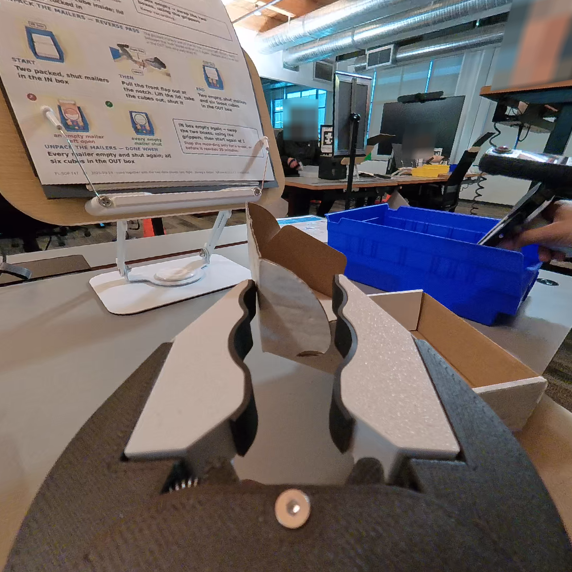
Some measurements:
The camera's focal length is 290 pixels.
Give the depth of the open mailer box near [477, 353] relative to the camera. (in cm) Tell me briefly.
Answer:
25.0 cm from the camera.
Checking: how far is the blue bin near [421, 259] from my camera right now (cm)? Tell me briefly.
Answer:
39.9 cm, roughly.
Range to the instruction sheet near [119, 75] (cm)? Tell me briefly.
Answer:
Somewhere near 35.0 cm.
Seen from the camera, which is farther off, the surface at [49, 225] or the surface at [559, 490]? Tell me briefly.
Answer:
The surface at [49, 225] is more distant.
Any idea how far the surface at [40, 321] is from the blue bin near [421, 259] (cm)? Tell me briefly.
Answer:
It comes to 49.1 cm.
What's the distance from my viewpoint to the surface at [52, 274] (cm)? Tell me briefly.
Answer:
I'd say 50.2 cm.
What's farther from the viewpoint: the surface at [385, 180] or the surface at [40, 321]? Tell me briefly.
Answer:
Probably the surface at [385, 180].
